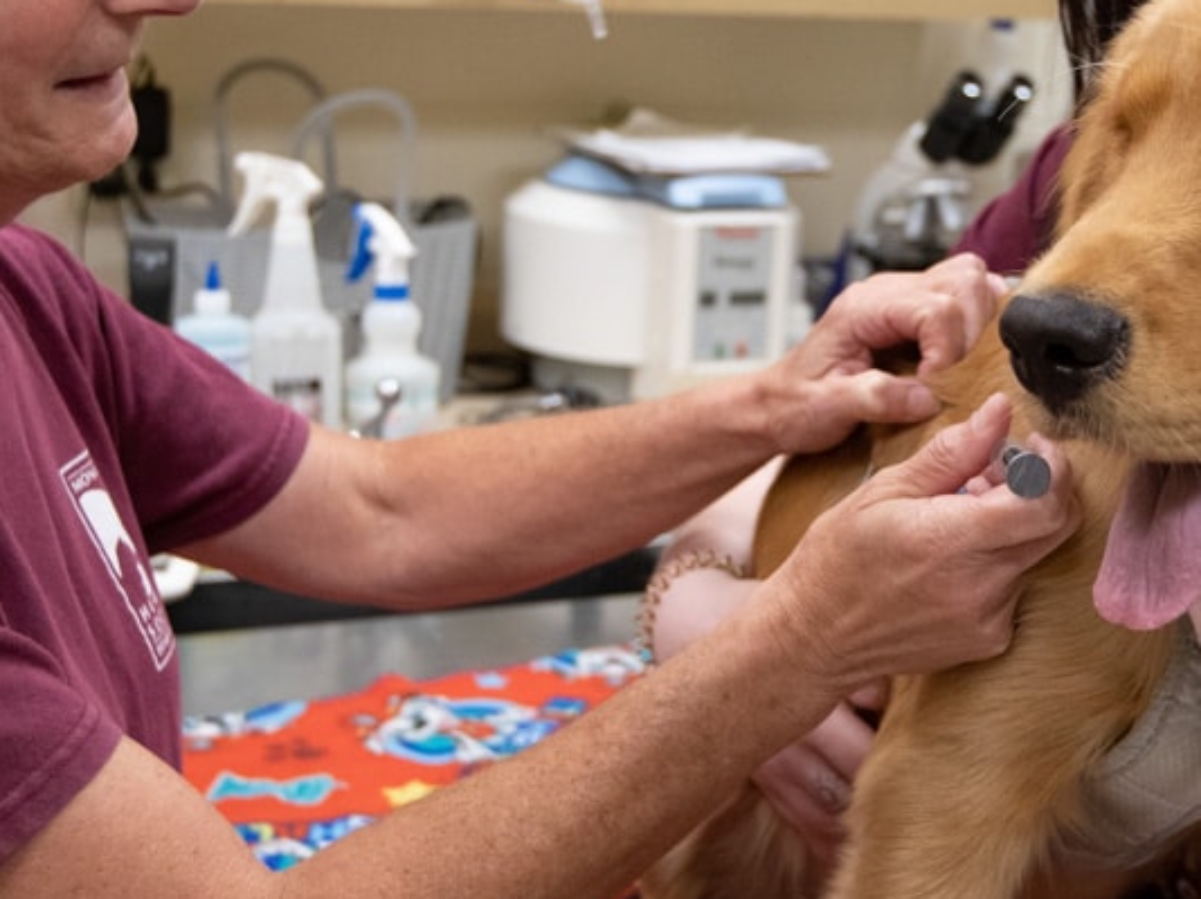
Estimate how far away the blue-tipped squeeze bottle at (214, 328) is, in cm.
245.9
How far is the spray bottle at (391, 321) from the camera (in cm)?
253.9
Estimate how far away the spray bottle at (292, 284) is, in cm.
252.3
